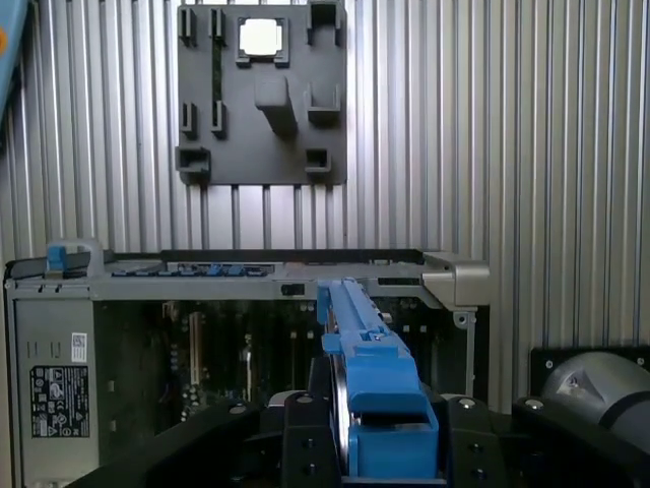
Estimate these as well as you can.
> In this picture, how far from the camera is pixel (120, 391)? (in cm)
39.0 cm
> What is the distance between the camera and pixel (603, 71)? (in cm)
50.4 cm
> Please report the distance between the lens and pixel (376, 122). (in cm)
50.0 cm
> Find the distance between pixel (60, 178) and the camera. (in cm)
49.3 cm
> What is the depth value of pixel (449, 246)? (in cm)
50.9 cm
> Report the depth value at pixel (520, 357). (in cm)
52.6 cm
> How far is pixel (603, 71) from pixel (520, 357)? (in cm)
38.0 cm
> Distance of pixel (152, 70) from the lens? (in cm)
49.1 cm
